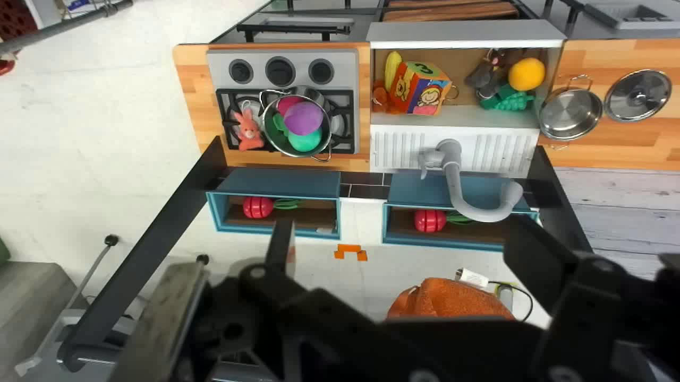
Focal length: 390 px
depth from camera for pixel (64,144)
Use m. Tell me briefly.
Depth: 1.783 m.

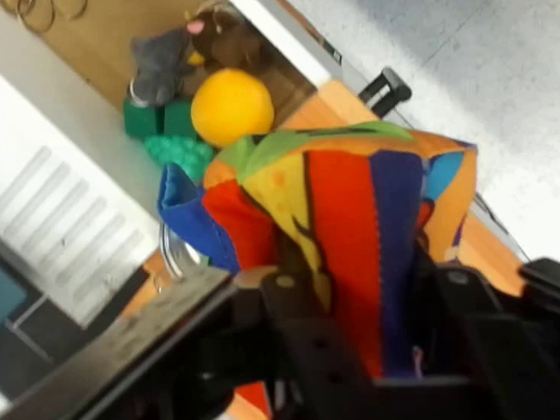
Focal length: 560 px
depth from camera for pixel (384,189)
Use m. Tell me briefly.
Depth: 0.139 m.

